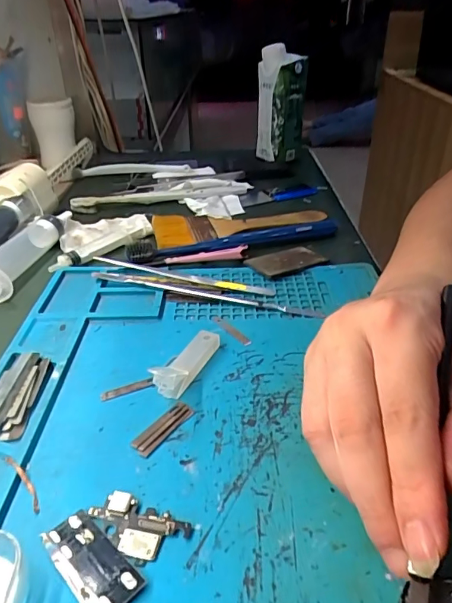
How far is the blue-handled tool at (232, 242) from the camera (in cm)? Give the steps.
Opposite edges: (126, 255), (337, 230)
True size across the line of sight ≈ 18.0 cm
Size in the image = sqrt((337 - 126)^2 + (255 - 230)^2) = 212 px
Focal length ≈ 460 px
Depth = focal length * true size / size in the image = 460 * 18.0 / 212 = 39.1 cm
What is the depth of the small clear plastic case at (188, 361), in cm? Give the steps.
Opposite edges: (155, 387), (220, 338)
True size across the line of sight ≈ 4.6 cm
Size in the image = sqrt((220 - 155)^2 + (387 - 338)^2) = 81 px
Depth = focal length * true size / size in the image = 460 * 4.6 / 81 = 26.1 cm
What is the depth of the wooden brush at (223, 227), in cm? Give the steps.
Opposite edges: (150, 223), (327, 217)
True size across the line of sight ≈ 16.7 cm
Size in the image = sqrt((327 - 150)^2 + (223 - 217)^2) = 177 px
Depth = focal length * true size / size in the image = 460 * 16.7 / 177 = 43.4 cm
